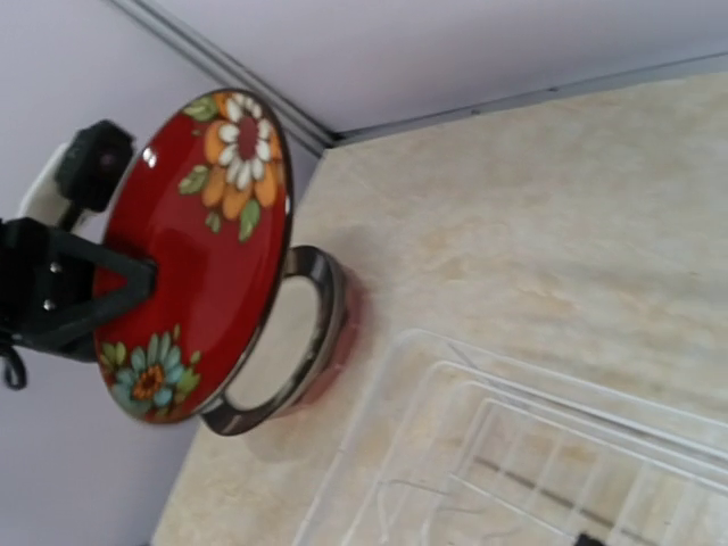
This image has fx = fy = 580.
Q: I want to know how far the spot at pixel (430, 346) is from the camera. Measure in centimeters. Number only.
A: 51.5
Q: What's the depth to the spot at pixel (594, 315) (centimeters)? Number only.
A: 41.0
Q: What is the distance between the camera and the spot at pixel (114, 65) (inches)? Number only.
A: 27.8
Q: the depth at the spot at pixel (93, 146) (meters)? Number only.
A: 0.328
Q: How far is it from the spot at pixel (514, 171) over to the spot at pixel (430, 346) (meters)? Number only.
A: 0.186
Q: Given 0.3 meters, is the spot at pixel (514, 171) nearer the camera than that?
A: nope
